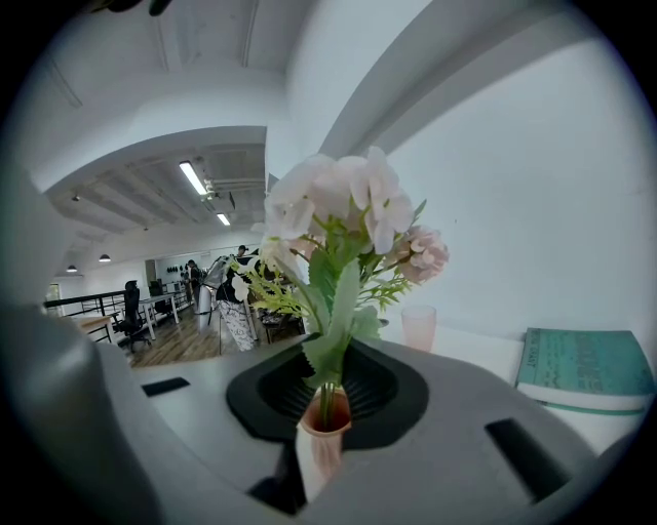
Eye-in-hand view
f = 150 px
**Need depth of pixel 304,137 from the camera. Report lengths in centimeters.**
76 cm.

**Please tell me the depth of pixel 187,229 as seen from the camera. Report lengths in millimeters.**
3708 mm.

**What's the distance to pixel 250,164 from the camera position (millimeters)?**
2601 mm.

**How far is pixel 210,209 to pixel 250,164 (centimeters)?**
192 cm.

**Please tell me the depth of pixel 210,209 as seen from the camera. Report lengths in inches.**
136 in.

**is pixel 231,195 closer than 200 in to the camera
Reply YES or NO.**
YES.

